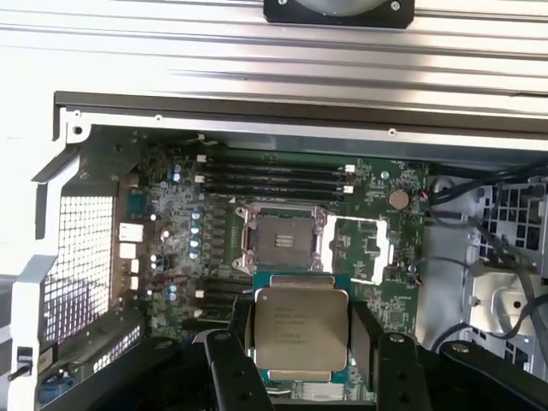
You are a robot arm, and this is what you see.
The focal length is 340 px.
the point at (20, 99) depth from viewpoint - 20.1 cm
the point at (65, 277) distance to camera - 25.0 cm
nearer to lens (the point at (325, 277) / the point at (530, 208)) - the point at (325, 277)
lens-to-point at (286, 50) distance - 36.5 cm
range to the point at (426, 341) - 37.0 cm
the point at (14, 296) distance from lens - 20.7 cm
